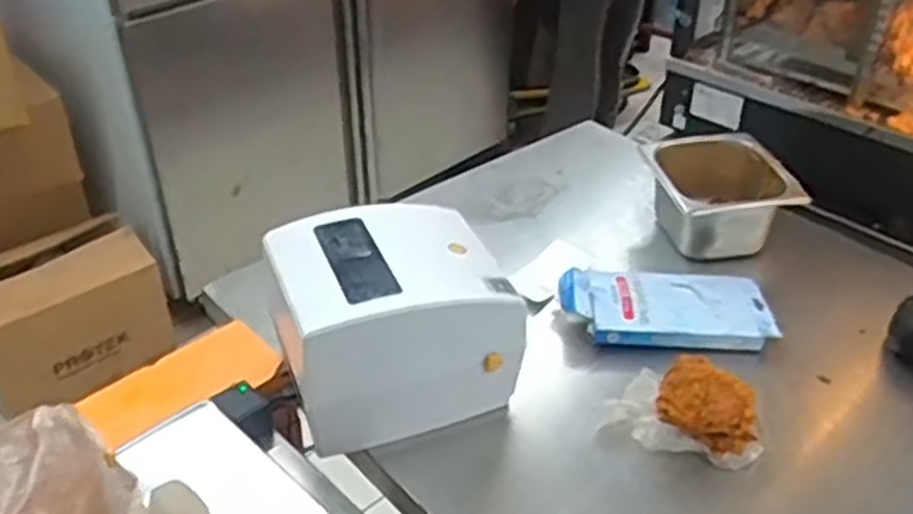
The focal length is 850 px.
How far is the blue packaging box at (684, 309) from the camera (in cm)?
96.3
